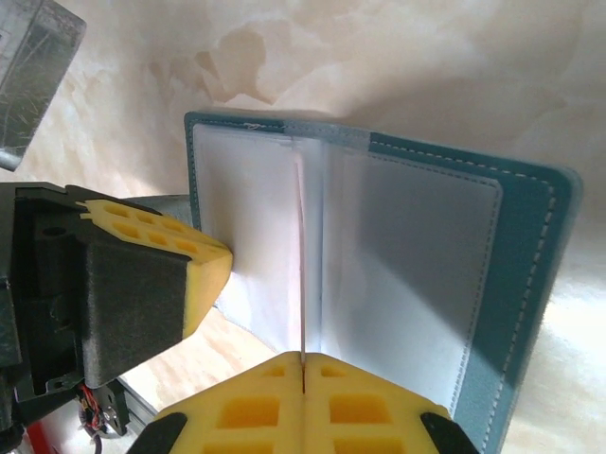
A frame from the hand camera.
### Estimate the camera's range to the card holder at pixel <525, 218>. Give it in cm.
Approximately 9.8 centimetres.

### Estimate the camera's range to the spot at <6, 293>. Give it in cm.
Approximately 8.7 centimetres.

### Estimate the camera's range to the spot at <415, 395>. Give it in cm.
Approximately 6.8 centimetres.

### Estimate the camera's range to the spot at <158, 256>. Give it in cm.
Approximately 12.6 centimetres.

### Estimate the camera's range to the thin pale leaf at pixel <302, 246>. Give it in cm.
Approximately 14.5 centimetres.

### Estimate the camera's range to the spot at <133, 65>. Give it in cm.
Approximately 18.9 centimetres.

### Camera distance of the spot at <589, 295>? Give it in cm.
That's 10.0 centimetres.

